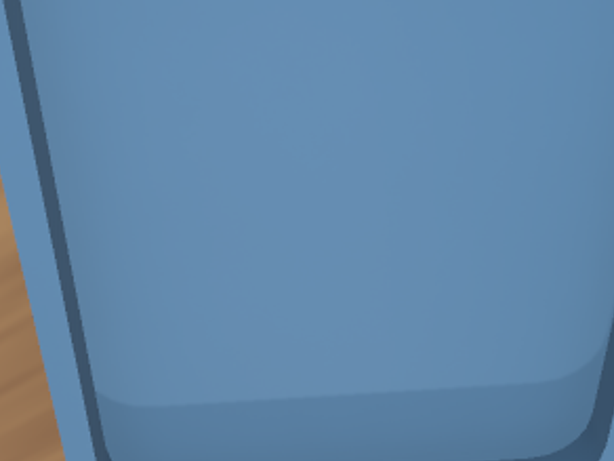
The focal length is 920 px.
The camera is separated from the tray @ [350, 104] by 127 millimeters.
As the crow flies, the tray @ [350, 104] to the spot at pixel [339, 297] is 33 millimeters.
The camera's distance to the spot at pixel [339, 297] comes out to 145 millimeters.
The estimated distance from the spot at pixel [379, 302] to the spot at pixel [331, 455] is 35 millimeters.
